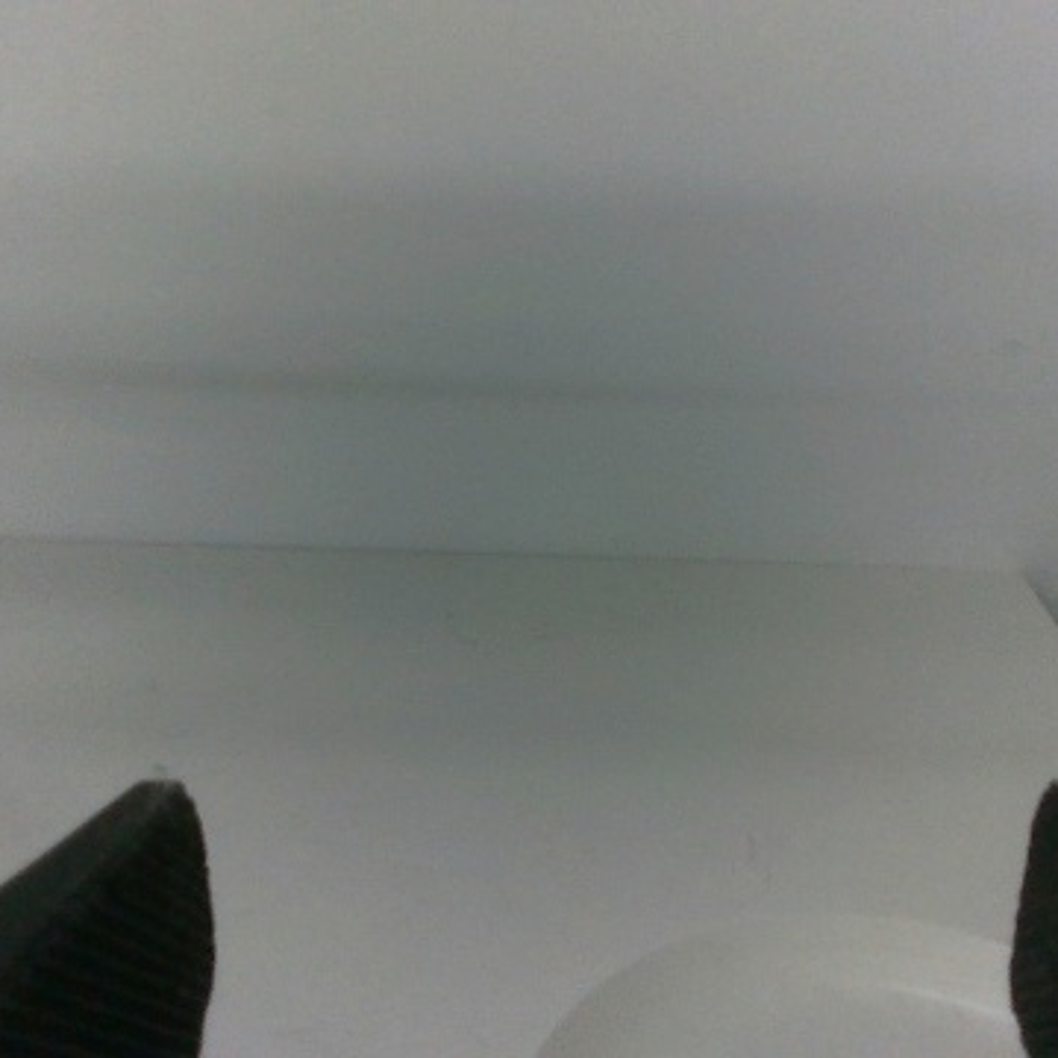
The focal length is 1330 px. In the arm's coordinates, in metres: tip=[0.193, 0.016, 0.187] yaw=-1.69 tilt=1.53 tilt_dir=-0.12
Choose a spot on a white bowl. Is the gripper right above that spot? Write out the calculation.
White bowl: pixel (841, 985)
Going straight down, the gripper lands: below the picture
Gap right in the picture ≈ 0.085 m
Gap up in the picture ≈ 0.200 m
Picture right, in the arm's axes = (cos(yaw), sin(yaw)) = (cos(-1.69), sin(-1.69)) = (-0.119, -0.993)
Picture up, in the arm's axes = (-sin(yaw), cos(yaw)) = (0.993, -0.119)
Move = gap right × picture right + gap up × picture up = 0.085 × (-0.119, -0.993) + 0.200 × (0.993, -0.119) = (0.188, -0.108) m
New position = tip + move = (0.193, 0.016) + (0.188, -0.108) = (0.381, -0.092) m
Distance to move = √(0.188² + (-0.108)²) = 0.217 m
Lined up (within 0.02 m)? 0.217 ≥ 0.02, so no
